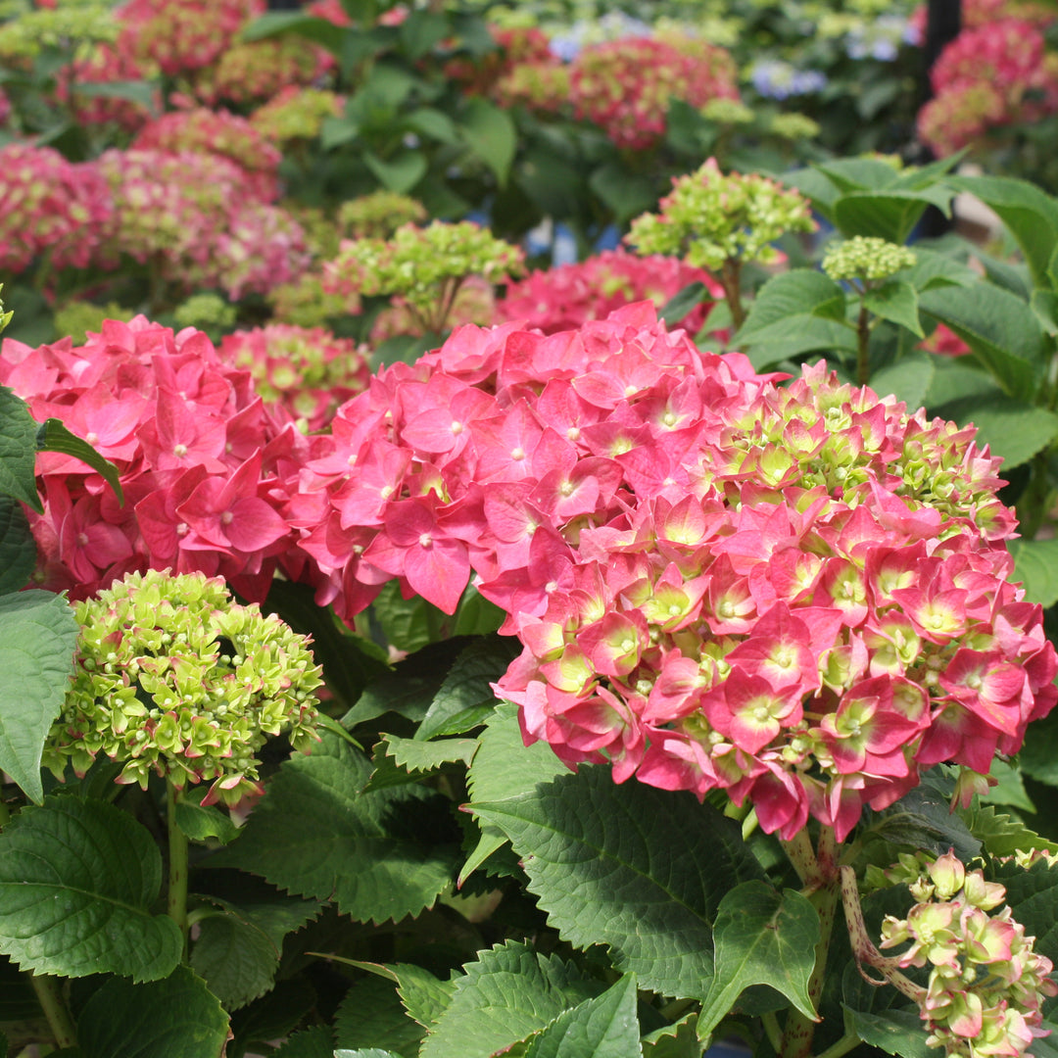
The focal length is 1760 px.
Tell me the distance from the viewpoint to the large green leaf at 627,872. Give it in meters.
About 0.51 metres.
I want to know how far the plant stem at 175,863 is from the camera. Give it in meters.
About 0.55 metres.
What distance is the spot at 466,476 from the camera at, in meters?
About 0.56 metres.
What distance is the spot at 274,531 from the camera at, in meters?
About 0.58 metres.
Along the viewing direction, how far away is the spot at 387,450, in meters?
About 0.56 metres.
Check: the spot at 720,480 nearer than 0.3 metres to camera? True or false?
False.
